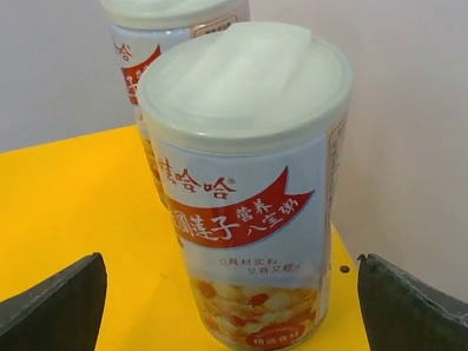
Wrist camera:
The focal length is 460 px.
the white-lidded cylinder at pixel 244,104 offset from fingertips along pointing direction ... 0.022 meters
